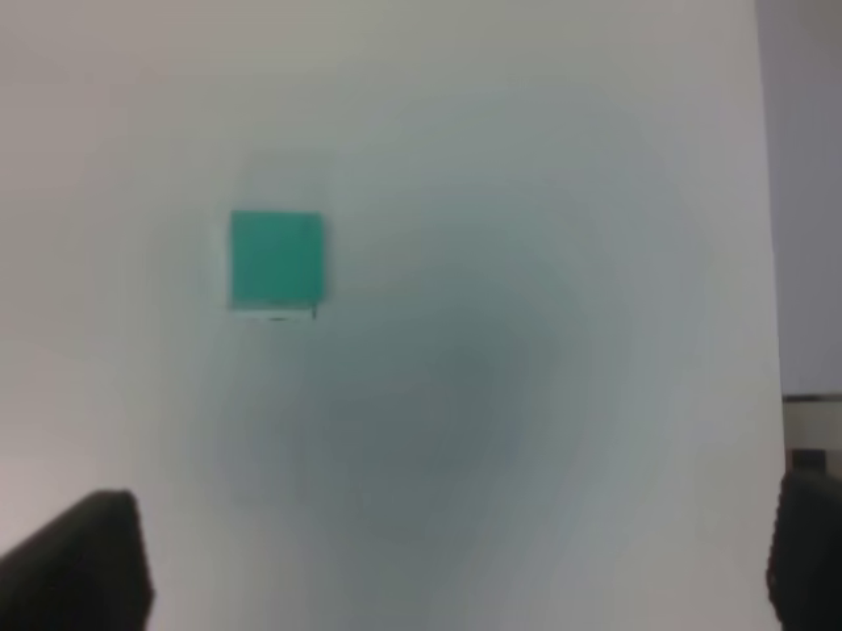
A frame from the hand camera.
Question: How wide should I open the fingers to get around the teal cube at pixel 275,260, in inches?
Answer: Roughly 1.7 in.

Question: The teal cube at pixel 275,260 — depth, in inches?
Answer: 14.1 in from the camera.

